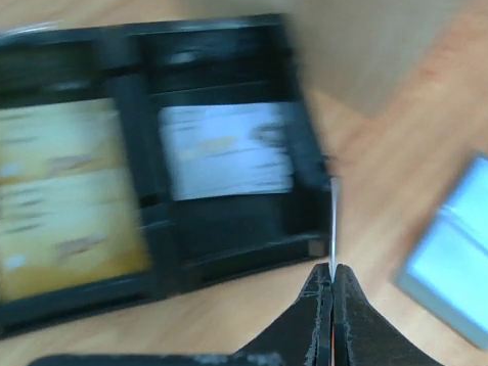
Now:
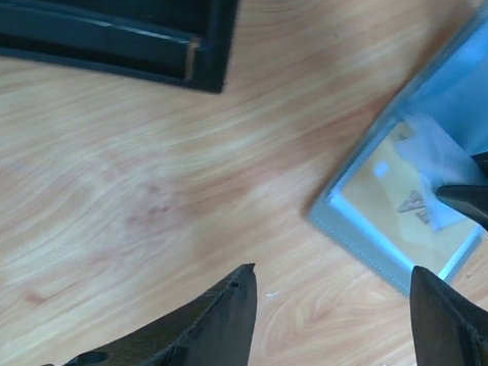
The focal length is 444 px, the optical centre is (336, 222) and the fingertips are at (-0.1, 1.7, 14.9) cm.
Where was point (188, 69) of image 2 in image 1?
[310, 250]
